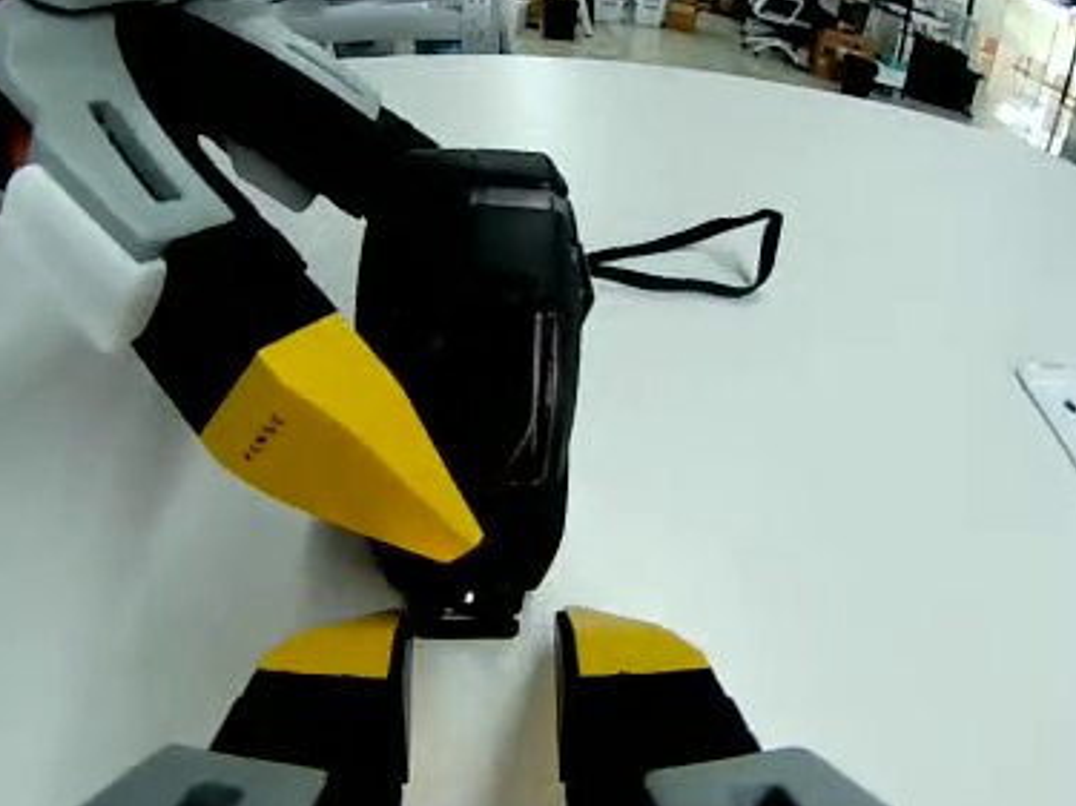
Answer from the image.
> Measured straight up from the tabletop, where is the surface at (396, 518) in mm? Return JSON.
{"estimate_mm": 52}
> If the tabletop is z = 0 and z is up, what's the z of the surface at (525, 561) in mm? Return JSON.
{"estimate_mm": 23}
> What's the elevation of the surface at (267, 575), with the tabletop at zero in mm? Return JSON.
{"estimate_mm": 0}
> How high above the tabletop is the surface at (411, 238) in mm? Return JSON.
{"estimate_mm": 78}
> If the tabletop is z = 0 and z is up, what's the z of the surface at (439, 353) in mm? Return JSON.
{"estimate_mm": 65}
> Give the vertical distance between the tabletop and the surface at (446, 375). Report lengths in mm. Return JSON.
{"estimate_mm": 61}
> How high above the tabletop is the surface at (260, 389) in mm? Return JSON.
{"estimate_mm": 75}
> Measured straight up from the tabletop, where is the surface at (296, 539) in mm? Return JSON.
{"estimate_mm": 0}
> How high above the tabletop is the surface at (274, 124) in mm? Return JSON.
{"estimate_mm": 84}
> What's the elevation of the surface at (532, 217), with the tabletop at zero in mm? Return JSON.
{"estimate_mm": 82}
